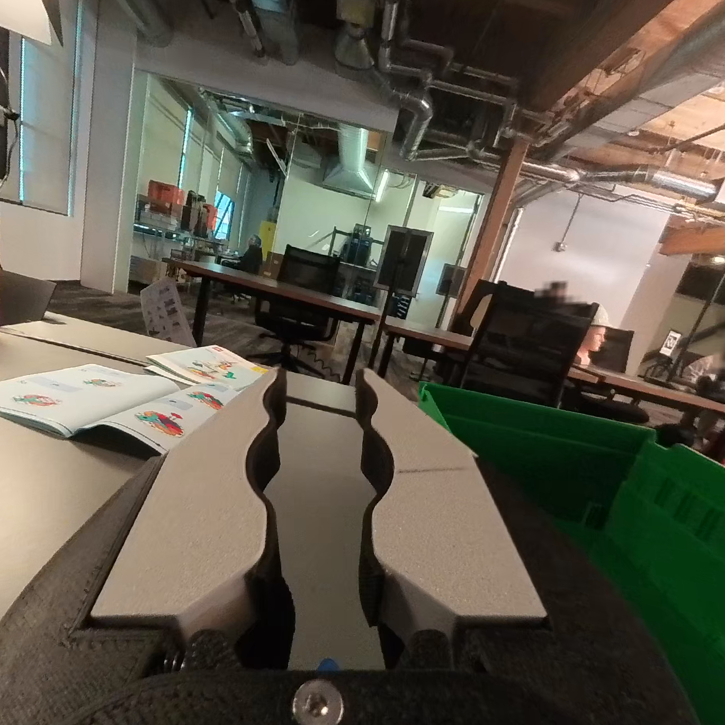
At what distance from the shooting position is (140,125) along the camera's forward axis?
499.7cm

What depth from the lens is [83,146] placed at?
4736 mm

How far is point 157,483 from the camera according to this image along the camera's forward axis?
3.23 inches

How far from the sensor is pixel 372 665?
0.632ft

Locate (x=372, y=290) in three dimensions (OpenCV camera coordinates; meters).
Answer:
(0.057, -0.711, 4.732)

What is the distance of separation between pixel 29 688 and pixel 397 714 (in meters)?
0.05

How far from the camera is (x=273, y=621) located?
201mm

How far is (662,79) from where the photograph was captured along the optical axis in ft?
11.08

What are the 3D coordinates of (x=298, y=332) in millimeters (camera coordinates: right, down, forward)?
(-485, -181, 3073)

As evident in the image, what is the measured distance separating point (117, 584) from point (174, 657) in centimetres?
1.5

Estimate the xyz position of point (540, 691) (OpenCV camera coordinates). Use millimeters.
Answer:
(23, 43, 53)

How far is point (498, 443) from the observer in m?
0.39

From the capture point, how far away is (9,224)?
381.0cm

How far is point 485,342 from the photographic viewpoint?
82.57 inches
